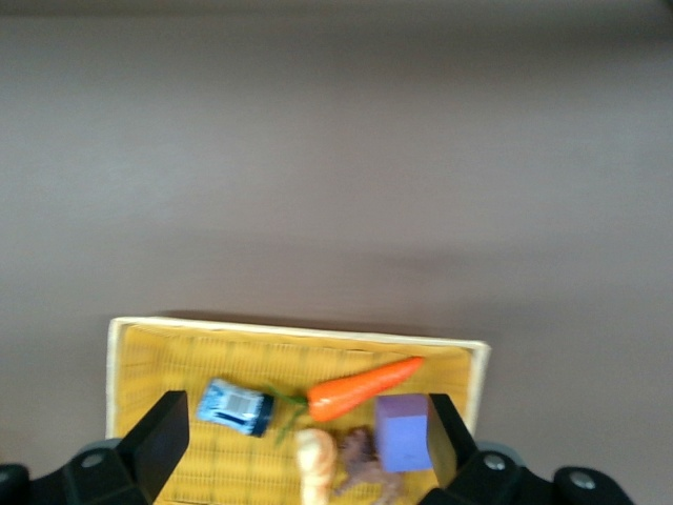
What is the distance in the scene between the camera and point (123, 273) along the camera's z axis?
467 mm

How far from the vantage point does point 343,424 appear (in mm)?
491

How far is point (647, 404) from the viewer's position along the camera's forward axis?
52.2cm

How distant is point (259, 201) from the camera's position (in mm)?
467

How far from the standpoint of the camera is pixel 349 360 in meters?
0.488

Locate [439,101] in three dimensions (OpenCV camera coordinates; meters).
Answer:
(0.115, -0.176, 0.467)

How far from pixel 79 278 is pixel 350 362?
13.00 inches

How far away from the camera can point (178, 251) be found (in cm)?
46.8

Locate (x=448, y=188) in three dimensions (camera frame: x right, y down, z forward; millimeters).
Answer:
(128, -77, 478)

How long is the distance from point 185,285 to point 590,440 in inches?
21.52

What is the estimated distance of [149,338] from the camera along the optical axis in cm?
44.5

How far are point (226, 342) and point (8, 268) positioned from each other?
0.261 metres

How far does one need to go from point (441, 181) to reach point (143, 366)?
0.396m

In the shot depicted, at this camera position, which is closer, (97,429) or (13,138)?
(13,138)

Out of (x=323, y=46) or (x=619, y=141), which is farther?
(x=619, y=141)

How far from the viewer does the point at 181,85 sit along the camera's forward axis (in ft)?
1.475
